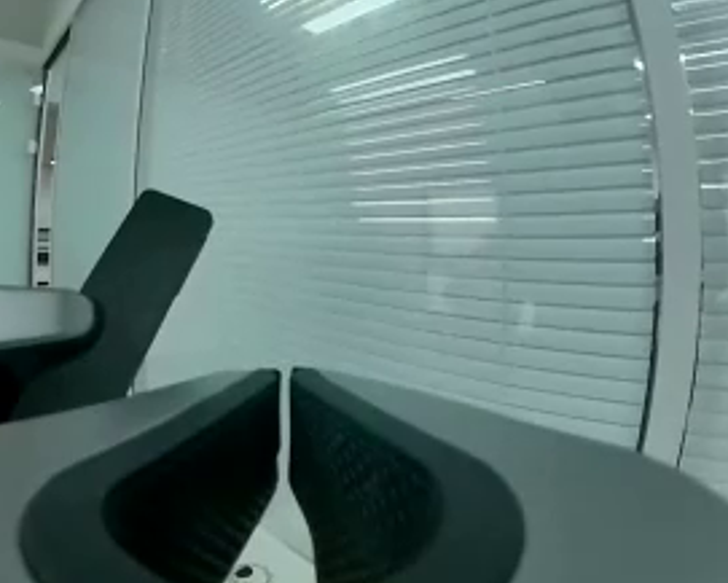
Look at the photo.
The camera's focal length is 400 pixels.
How far into the scene is the point located at (130, 261), counting from the camera? Answer in mm. Digits only.
186
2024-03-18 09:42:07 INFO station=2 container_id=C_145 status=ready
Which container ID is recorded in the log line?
The recorded container ID is C_145.
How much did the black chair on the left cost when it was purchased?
The price of the chair cannot be determined from the photo.
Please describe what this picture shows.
The picture shows a gripper with two dark fingers in the foreground, with a black chair back and part of a table at the left, in front of a glass partition with horizontal blinds.
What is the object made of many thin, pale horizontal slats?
It is a set of horizontal window blinds.
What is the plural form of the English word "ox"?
Oxen.
